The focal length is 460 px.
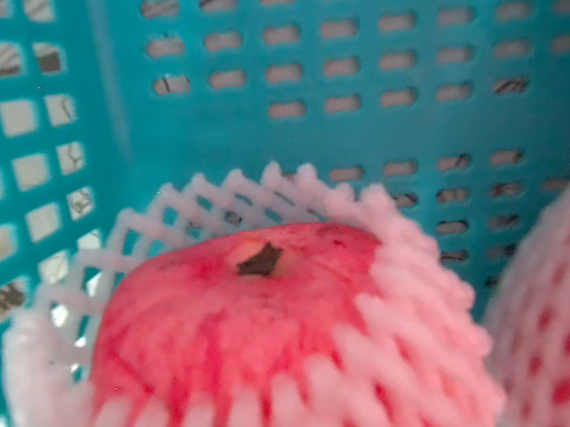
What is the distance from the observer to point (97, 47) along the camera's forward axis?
11.7 centimetres

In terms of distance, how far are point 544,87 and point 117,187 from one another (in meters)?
0.119

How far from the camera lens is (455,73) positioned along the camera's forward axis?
0.125m

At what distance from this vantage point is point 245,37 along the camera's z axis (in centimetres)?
12.1

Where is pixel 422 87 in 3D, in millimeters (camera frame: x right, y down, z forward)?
(37, -32, 126)

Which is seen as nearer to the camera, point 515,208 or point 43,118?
point 43,118

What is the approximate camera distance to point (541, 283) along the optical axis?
3.79 inches

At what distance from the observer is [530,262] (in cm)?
10.2

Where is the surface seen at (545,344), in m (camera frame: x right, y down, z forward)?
(0.052, 0.024, 0.092)

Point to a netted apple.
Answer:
[228,307]

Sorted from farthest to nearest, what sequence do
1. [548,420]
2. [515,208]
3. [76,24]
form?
[515,208], [76,24], [548,420]

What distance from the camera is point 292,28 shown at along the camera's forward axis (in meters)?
0.122

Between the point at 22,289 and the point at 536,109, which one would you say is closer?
the point at 22,289

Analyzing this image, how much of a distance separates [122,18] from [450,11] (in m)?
0.085

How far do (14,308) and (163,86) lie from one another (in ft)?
0.206

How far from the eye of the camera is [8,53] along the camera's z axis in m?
0.091

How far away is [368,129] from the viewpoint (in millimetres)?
128
